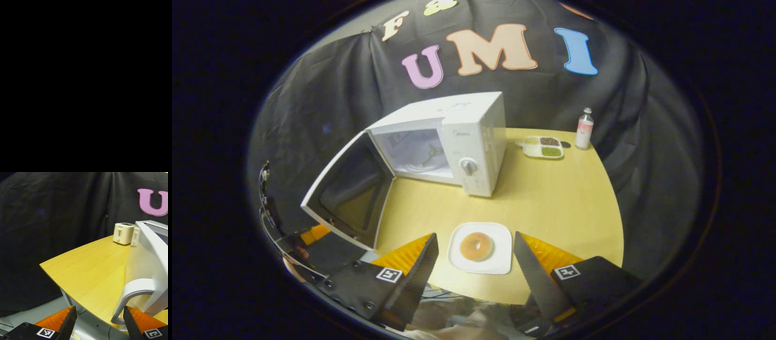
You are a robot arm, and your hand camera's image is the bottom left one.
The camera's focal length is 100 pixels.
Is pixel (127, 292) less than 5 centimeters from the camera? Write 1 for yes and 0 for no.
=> 0
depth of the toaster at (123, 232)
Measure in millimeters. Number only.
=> 636
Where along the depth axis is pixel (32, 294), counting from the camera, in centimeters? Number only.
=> 79.2
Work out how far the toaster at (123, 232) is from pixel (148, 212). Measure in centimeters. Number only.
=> 35.3
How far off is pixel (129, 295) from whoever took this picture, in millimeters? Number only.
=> 99
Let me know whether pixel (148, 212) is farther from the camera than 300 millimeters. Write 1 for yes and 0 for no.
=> 1
